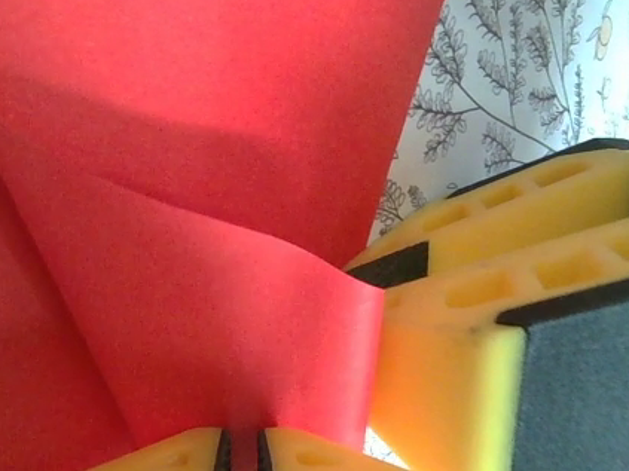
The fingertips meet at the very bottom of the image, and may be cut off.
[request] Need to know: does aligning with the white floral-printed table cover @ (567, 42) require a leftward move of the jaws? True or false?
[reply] False
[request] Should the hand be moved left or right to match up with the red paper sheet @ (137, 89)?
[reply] left
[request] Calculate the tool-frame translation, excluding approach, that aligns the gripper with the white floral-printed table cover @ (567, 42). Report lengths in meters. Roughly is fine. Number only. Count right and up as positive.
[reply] (0.10, 0.05)
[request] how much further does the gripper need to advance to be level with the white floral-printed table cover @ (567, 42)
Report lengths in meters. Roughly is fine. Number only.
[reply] 0.11
